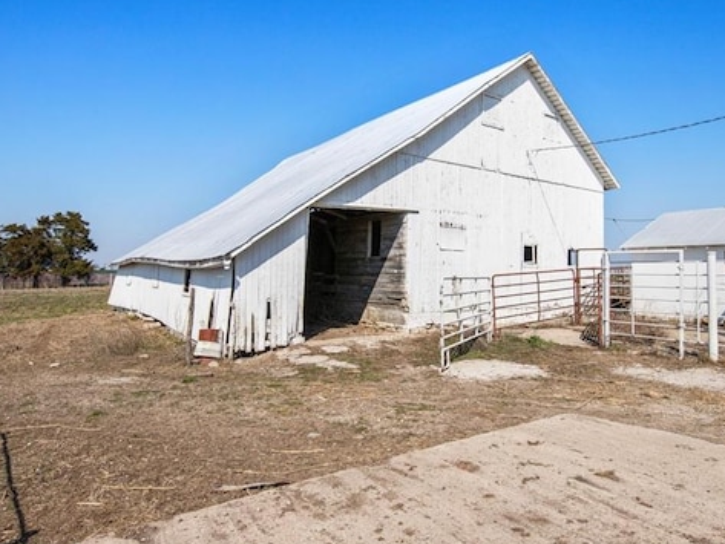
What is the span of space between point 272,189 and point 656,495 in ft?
57.2

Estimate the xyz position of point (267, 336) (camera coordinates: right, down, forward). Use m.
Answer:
(-2.12, 1.44, 12.84)

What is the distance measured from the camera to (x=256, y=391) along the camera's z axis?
9.25 metres

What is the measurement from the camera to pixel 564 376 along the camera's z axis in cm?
968

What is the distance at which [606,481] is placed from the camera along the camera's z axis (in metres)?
4.79

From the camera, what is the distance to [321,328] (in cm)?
1623

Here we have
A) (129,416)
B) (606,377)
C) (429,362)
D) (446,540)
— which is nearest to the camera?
(446,540)

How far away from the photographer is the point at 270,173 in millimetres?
27679

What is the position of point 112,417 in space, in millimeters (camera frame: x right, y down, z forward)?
(-3274, 1911, 7697)

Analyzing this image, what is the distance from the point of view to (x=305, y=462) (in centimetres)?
574

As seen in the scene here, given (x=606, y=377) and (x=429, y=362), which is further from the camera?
(x=429, y=362)

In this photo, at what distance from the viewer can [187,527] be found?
428 cm

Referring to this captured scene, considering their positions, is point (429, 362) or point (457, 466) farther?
point (429, 362)

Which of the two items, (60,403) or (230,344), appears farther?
(230,344)

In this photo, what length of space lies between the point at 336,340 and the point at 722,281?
13.5m

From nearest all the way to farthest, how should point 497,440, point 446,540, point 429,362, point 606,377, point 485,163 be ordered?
point 446,540
point 497,440
point 606,377
point 429,362
point 485,163

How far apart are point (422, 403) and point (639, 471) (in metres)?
3.45

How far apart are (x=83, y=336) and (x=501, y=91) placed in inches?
581

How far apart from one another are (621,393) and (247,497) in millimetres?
6021

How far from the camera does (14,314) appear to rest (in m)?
24.4

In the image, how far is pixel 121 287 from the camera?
2711 centimetres

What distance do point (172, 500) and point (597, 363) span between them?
330 inches

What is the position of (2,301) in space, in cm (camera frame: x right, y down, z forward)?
(-2048, 161, 3359)
